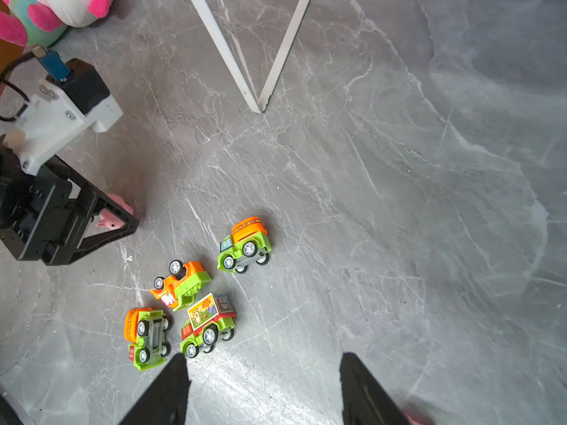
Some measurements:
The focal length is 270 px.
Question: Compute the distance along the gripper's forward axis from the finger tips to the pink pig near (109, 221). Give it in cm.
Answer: 18.6 centimeters from the fingertips.

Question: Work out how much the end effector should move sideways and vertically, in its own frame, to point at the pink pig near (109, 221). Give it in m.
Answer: It's 0.165 meters to the left and 0.044 meters down.

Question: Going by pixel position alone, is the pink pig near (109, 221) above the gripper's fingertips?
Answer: Yes.

